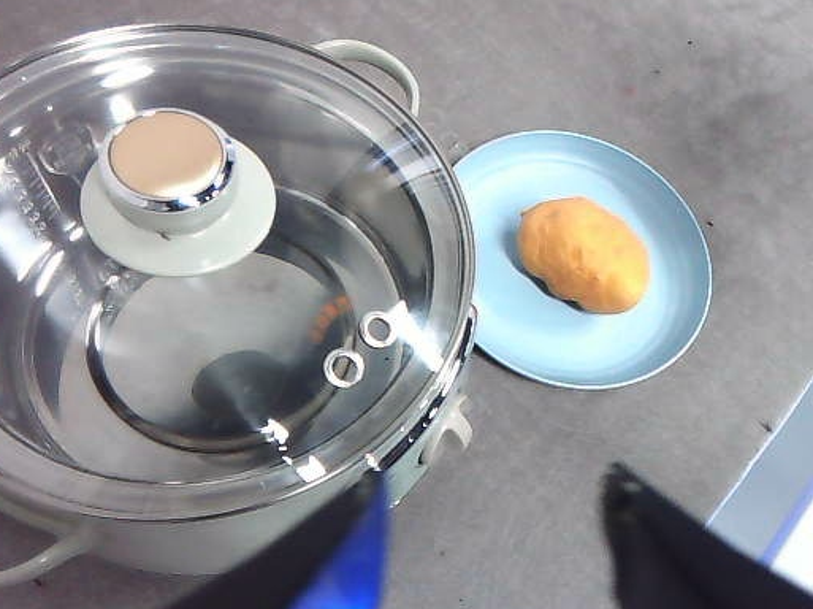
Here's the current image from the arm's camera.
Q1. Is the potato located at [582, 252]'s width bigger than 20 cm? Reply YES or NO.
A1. NO

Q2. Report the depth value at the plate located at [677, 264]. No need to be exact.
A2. 52 cm

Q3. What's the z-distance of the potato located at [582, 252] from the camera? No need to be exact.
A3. 45 cm

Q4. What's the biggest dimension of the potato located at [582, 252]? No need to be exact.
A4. 9 cm

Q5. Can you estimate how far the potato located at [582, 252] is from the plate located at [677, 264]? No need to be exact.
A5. 10 cm

